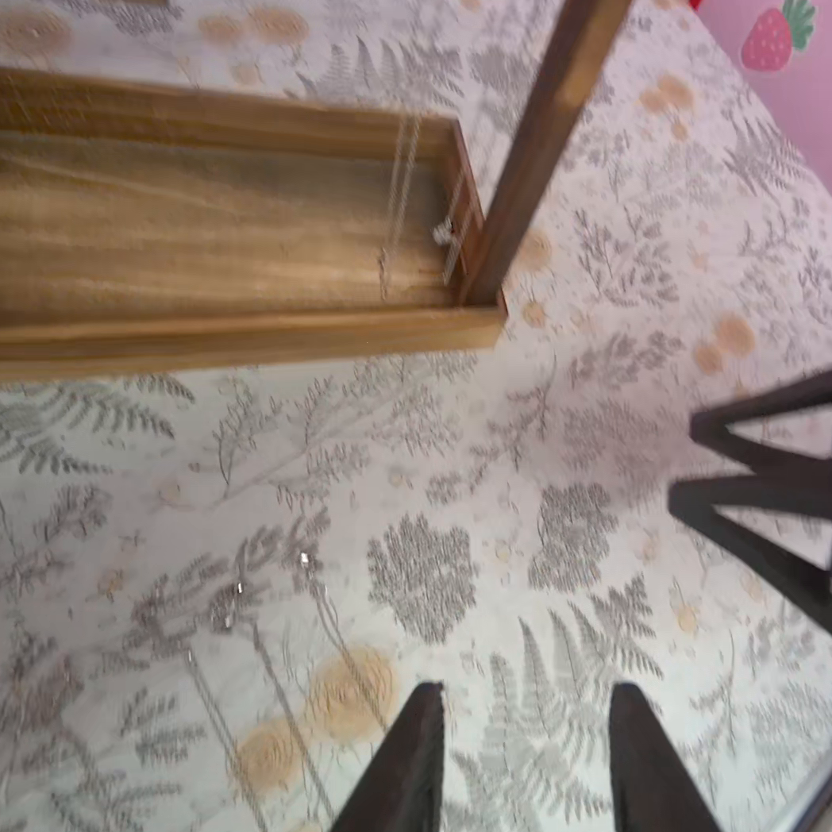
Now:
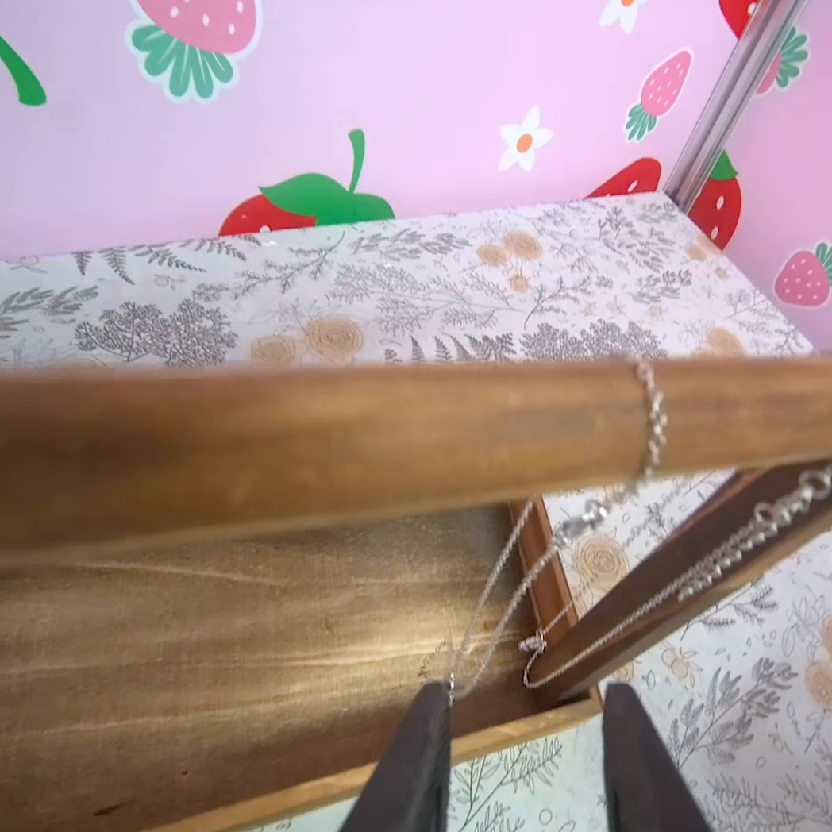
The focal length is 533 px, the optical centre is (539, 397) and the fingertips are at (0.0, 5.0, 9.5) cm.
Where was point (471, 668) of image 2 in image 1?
[406, 296]
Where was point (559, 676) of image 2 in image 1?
[471, 278]
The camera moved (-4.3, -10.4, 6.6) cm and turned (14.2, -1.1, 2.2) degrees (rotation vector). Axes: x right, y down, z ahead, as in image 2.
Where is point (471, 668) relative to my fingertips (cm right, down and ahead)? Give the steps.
Same point in image 1: (406, 296)
Lens distortion: small, but non-square pixels can throw off triangulation
Depth by eye ~ 27.8 cm
Right of the camera ~ -3.5 cm
Down from the camera ~ 13.2 cm
From the fingertips = (right, down, depth) - fingertips = (-3.5, 13.2, 27.8) - (0.0, 5.0, 9.5) = (-3.5, 8.2, 18.3) cm
Is that point where the fingertips would close? no
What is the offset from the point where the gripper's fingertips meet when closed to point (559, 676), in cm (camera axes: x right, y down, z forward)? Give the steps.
Same point in image 1: (471, 278)
Lens distortion: small, but non-square pixels can throw off triangulation
Depth by eye ~ 25.4 cm
Right of the camera ~ 1.0 cm
Down from the camera ~ 12.4 cm
From the fingertips = (right, down, depth) - fingertips = (1.0, 12.4, 25.4) - (0.0, 5.0, 9.5) = (1.0, 7.4, 15.9) cm
Is that point where the fingertips would close? no
